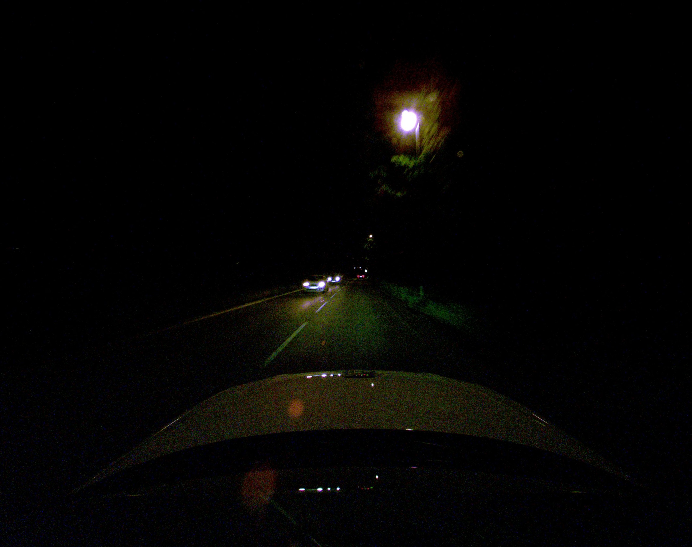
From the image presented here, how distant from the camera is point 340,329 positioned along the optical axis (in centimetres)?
715

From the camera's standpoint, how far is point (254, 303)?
44.3 feet

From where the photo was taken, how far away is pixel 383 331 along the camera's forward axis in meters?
6.84

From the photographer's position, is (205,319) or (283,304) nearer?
(205,319)

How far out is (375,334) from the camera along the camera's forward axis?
650 cm

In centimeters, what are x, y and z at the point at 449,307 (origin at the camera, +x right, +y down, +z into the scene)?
(284, 100, 746)

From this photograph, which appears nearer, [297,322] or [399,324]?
[399,324]

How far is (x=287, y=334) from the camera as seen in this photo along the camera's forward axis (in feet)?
21.7

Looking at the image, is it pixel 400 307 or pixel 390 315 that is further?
pixel 400 307

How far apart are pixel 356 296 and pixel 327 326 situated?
385 inches

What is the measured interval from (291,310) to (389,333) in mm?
5514

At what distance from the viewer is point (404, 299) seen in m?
12.4

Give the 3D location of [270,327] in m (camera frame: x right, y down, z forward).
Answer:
(-2.35, 1.60, 7.55)

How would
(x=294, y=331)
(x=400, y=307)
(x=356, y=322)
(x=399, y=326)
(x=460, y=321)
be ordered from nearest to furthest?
(x=460, y=321) < (x=294, y=331) < (x=399, y=326) < (x=356, y=322) < (x=400, y=307)

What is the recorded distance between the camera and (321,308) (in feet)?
38.0

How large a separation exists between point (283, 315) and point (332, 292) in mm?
11895

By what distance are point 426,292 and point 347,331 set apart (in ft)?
23.0

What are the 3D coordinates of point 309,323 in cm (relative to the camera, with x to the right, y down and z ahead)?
(-129, 158, 803)

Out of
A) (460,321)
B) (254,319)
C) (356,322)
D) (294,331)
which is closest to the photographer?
(460,321)

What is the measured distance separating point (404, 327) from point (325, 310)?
172 inches

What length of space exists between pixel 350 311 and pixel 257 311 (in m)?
3.85

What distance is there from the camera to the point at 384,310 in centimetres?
1074

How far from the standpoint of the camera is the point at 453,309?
22.7 ft
